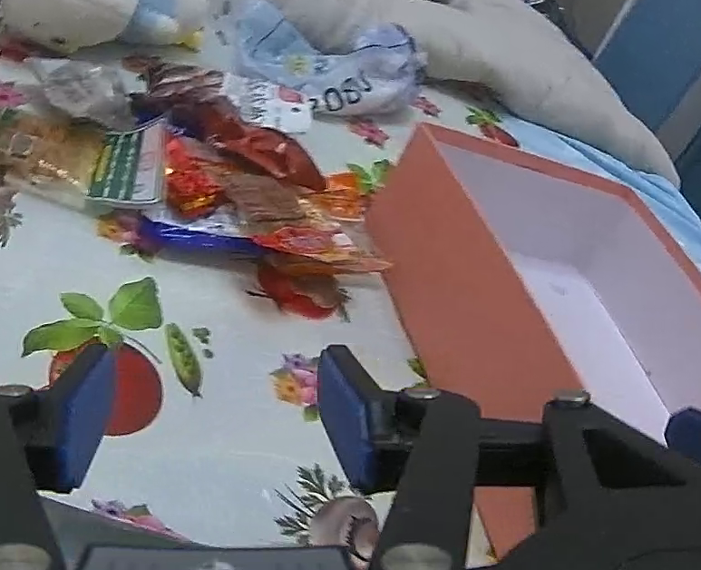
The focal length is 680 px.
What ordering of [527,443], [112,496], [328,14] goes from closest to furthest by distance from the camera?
[527,443] < [112,496] < [328,14]

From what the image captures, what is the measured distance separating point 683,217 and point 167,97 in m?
0.905

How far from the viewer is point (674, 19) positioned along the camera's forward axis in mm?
1775

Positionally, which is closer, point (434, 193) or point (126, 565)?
point (126, 565)

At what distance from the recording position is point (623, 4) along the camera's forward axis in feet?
6.401

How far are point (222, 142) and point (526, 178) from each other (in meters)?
0.297

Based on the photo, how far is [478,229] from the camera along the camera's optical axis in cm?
47.8

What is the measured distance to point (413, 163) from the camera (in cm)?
56.1

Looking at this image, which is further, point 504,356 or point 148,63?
point 148,63

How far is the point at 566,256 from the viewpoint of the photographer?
29.34 inches

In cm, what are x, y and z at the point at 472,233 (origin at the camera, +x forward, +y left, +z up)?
(48.2, -8.8, 3.5)

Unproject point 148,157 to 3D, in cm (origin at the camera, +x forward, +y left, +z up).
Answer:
(50.2, 15.6, 9.8)

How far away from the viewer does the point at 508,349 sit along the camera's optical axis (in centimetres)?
43.5

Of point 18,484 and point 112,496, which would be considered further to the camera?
point 112,496

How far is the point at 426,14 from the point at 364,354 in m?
0.621

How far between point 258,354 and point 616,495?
1.262ft

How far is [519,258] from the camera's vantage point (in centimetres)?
71.7

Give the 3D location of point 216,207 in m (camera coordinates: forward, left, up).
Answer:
(0.504, 0.101, 0.059)

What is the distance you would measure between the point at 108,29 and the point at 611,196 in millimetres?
548

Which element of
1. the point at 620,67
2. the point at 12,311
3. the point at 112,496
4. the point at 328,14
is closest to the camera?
the point at 112,496

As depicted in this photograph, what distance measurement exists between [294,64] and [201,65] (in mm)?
132

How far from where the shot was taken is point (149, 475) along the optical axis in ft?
1.128

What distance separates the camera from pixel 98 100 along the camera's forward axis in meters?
0.508
